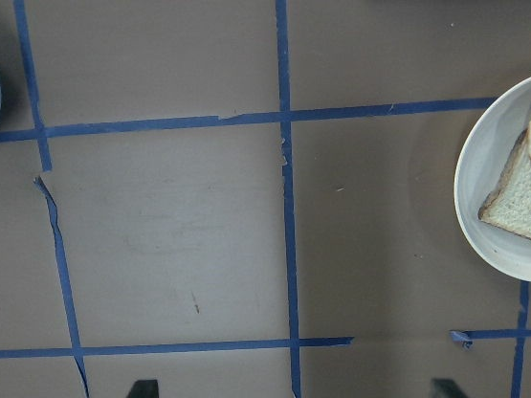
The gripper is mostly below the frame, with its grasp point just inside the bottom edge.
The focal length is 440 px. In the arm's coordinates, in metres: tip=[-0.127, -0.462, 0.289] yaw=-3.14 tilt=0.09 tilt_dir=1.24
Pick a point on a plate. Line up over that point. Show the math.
Plate: at (516, 255)
Where the gripper would land: (278, 229)
Error right in the picture ≈ 0.237 m
Error up in the picture ≈ -0.026 m
Picture right, in the arm's axes = (cos(yaw), sin(yaw)) = (cos(-3.14), sin(-3.14)) = (-1.000, -0.002)
Picture up, in the arm's axes = (-sin(yaw), cos(yaw)) = (0.002, -1.000)
Move = error right · picture right + error up · picture up = 0.237 · (-1.000, -0.002) + (-0.026) · (0.002, -1.000) = (-0.237, 0.026) m
Target = tip + move = (-0.127, -0.462) + (-0.237, 0.026) = (-0.364, -0.436) m
Distance to move = √((-0.237)² + 0.026²) = 0.238 m
Lined up before the move (within 0.02 m)? 0.238 ≥ 0.02, so no
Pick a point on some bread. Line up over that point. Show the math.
Bread: at (522, 206)
Where the gripper would land: (278, 229)
Error right in the picture ≈ 0.231 m
Error up in the picture ≈ 0.026 m
Picture right, in the arm's axes = (cos(yaw), sin(yaw)) = (cos(-3.14), sin(-3.14)) = (-1.000, -0.002)
Picture up, in the arm's axes = (-sin(yaw), cos(yaw)) = (0.002, -1.000)
Move = error right · picture right + error up · picture up = 0.231 · (-1.000, -0.002) + 0.026 · (0.002, -1.000) = (-0.231, -0.026) m
Target = tip + move = (-0.127, -0.462) + (-0.231, -0.026) = (-0.358, -0.488) m
Distance to move = √((-0.231)² + (-0.026)²) = 0.232 m
Lined up before the move (within 0.02 m)? 0.232 ≥ 0.02, so no
